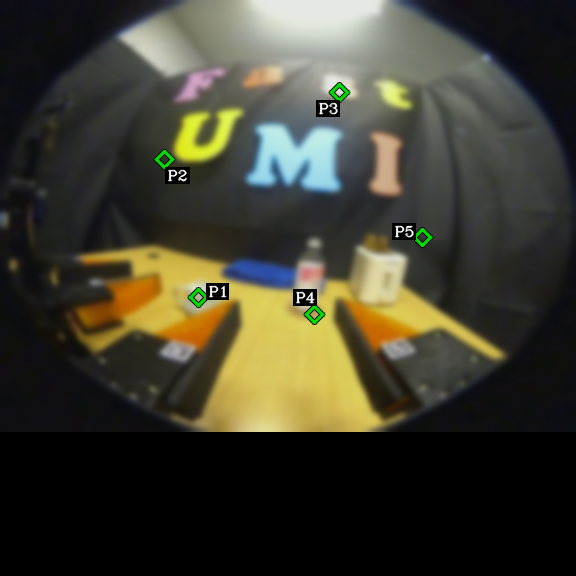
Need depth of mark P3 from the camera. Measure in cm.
73.8 cm
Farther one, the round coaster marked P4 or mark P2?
mark P2
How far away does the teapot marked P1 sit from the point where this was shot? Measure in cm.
28.5 cm
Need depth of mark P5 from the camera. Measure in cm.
64.4 cm
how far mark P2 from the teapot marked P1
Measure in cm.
76.6 cm
